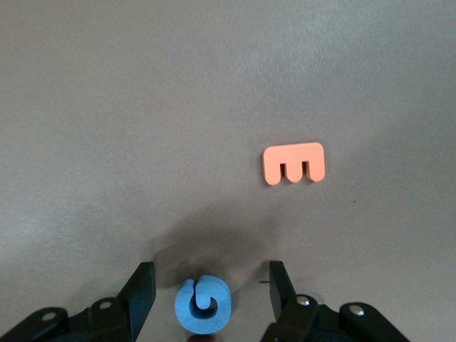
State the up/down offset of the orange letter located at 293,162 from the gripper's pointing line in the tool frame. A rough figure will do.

7 centimeters up

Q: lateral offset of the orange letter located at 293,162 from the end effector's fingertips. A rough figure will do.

4 centimeters right

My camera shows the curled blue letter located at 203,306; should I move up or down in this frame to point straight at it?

down

